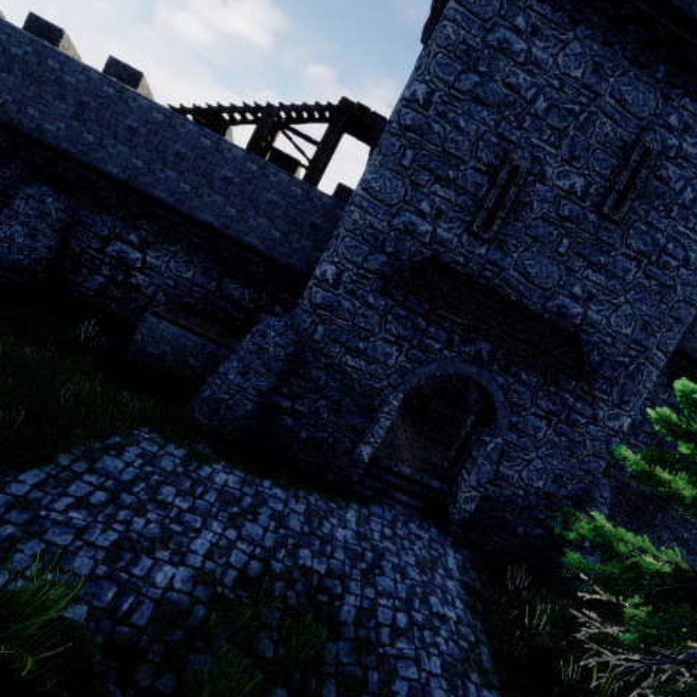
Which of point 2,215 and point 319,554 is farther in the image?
point 2,215

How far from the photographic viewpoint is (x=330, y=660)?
7294 millimetres

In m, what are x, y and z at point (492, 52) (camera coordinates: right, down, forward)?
(3.54, -7.27, 10.57)

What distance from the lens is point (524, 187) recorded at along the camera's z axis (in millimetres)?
11213

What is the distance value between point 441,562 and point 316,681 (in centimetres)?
497

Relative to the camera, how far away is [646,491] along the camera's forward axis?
52.1 ft

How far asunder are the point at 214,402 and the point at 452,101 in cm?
946

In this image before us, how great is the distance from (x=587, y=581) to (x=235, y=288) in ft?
42.7

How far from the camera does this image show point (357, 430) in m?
12.4

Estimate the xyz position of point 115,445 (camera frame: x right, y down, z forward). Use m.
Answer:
(-4.34, 1.79, 9.23)

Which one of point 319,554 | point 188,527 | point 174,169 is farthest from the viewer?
point 174,169

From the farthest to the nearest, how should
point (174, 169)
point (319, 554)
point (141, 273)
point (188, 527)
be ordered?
point (141, 273) → point (174, 169) → point (319, 554) → point (188, 527)

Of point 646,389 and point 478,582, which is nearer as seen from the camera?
point 478,582

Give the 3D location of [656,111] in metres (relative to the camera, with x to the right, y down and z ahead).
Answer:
(7.90, -6.10, 10.76)

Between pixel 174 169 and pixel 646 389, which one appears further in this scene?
pixel 174 169

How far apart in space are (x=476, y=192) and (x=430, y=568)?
909 centimetres

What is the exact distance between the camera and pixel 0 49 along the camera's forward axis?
44.6 ft

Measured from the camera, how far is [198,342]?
13.4 metres

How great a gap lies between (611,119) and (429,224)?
5.37 m

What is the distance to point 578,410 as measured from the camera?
40.8 ft

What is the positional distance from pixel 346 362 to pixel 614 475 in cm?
1118

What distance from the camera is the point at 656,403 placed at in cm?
1541

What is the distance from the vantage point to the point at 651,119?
1081 cm
